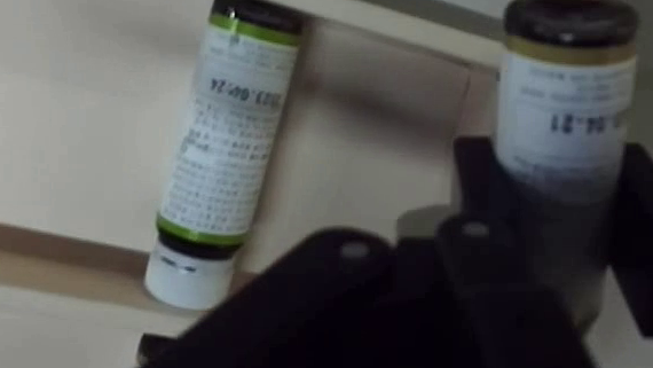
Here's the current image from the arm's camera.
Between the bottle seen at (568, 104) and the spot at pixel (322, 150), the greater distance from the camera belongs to the spot at pixel (322, 150).
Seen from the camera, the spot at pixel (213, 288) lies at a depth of 22.5cm.
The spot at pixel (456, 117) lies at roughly 23.8cm from the camera.
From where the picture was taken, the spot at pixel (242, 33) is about 20.3cm away.
